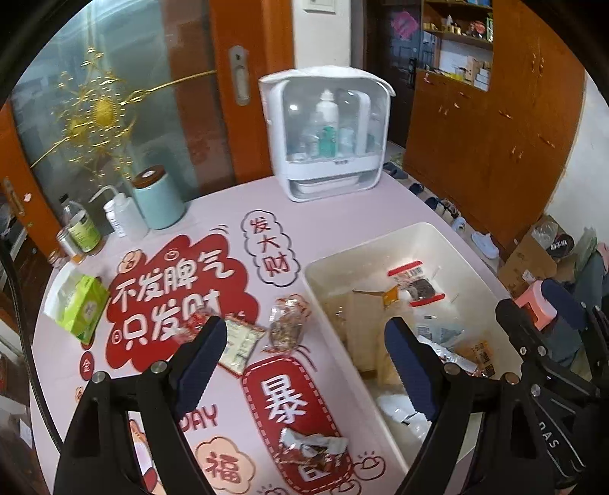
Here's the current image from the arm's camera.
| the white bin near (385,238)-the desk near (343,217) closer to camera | the white bin |
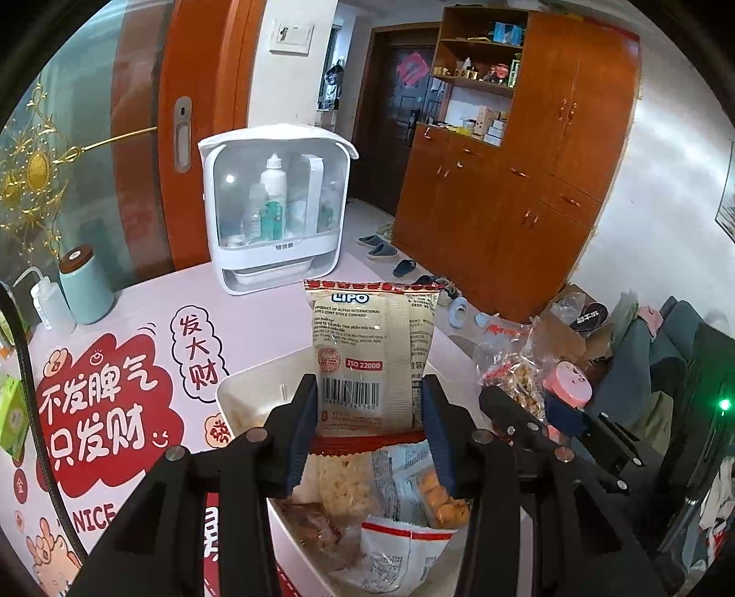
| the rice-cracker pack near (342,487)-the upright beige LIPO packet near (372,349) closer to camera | the upright beige LIPO packet |
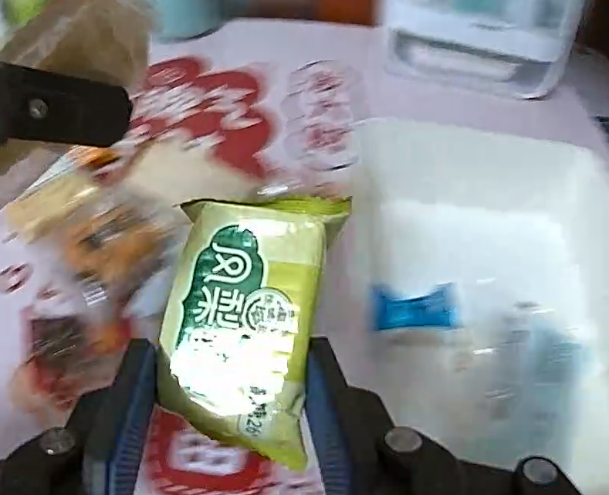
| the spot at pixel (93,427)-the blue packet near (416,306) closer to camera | the spot at pixel (93,427) |
